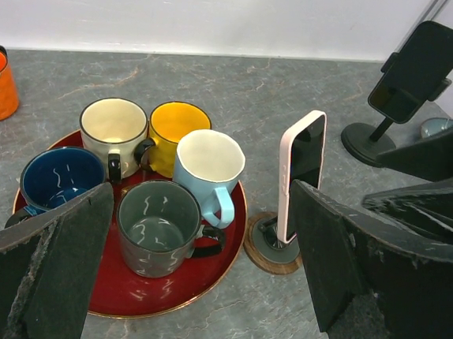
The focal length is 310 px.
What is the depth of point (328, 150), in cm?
59.4
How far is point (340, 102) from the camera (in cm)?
71.6
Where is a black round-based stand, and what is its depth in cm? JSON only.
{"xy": [364, 141], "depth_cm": 60.7}
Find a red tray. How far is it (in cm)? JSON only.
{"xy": [122, 295], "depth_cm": 35.0}
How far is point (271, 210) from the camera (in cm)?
47.4
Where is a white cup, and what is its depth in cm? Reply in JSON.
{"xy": [114, 122], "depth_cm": 45.5}
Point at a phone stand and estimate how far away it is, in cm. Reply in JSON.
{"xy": [276, 258], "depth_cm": 41.1}
